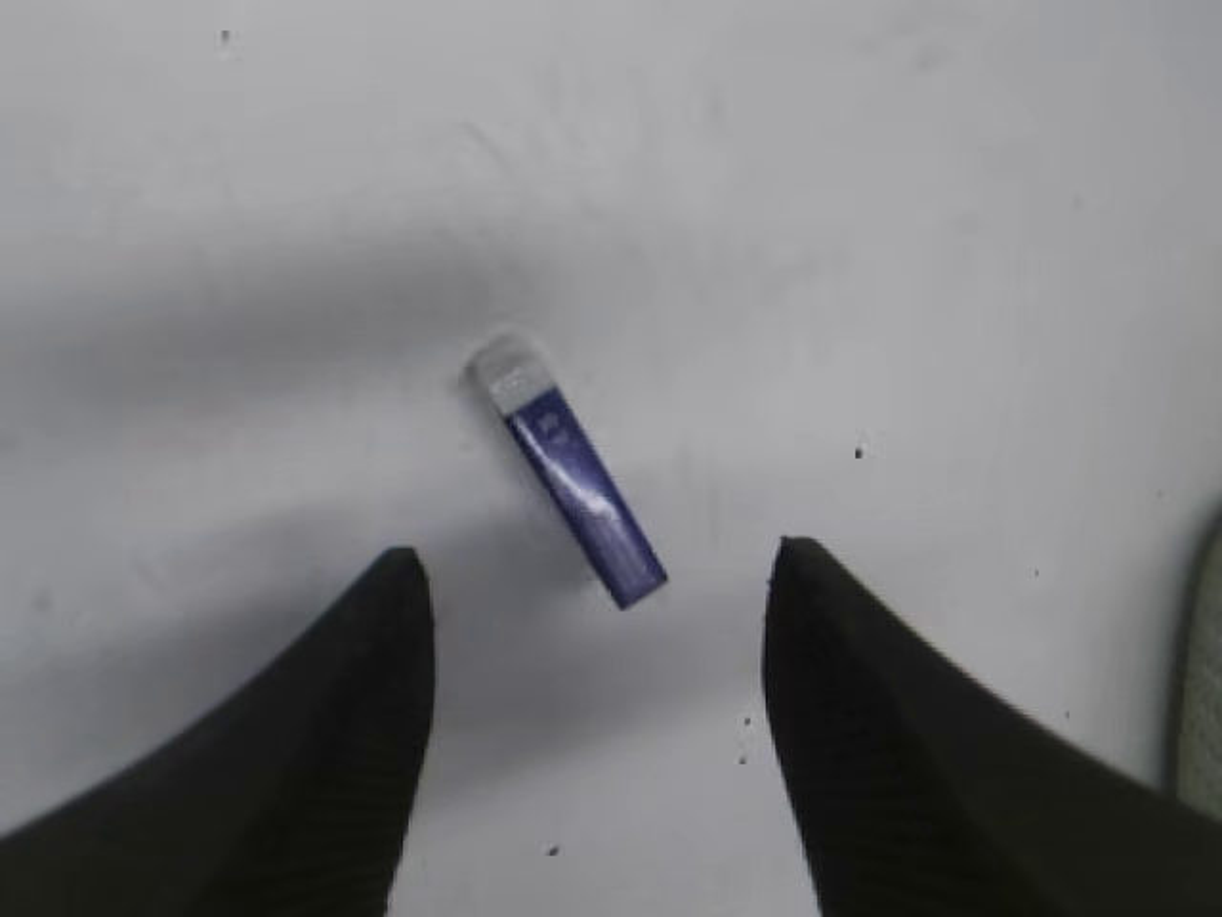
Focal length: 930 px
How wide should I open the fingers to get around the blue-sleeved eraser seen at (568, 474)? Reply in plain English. Probably around 1.1 centimeters.
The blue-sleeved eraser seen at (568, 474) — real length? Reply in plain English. around 5.4 centimeters
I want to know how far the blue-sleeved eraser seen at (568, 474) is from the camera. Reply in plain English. Depth: 16.2 centimeters.
